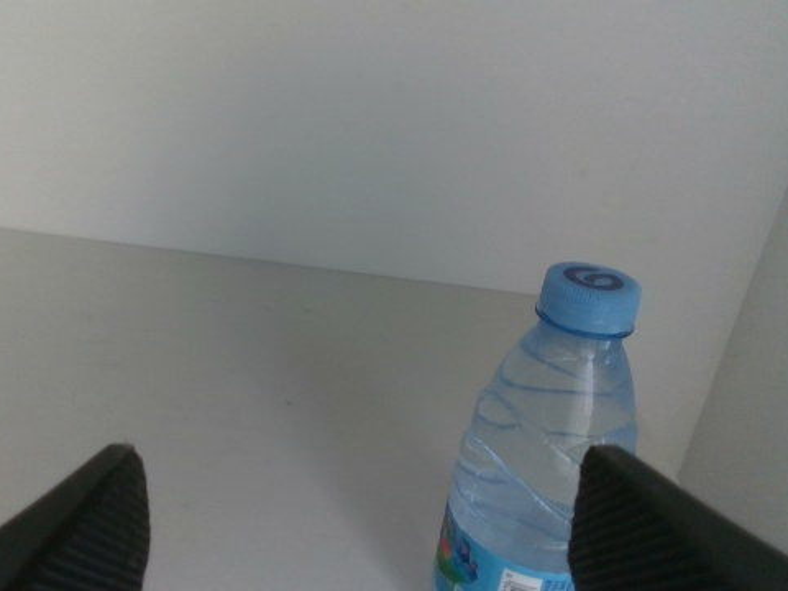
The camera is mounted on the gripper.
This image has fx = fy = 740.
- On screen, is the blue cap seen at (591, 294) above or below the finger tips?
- above
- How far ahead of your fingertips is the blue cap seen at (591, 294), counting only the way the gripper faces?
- around 119 mm
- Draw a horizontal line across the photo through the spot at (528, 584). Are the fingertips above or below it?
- above
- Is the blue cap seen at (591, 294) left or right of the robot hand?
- right
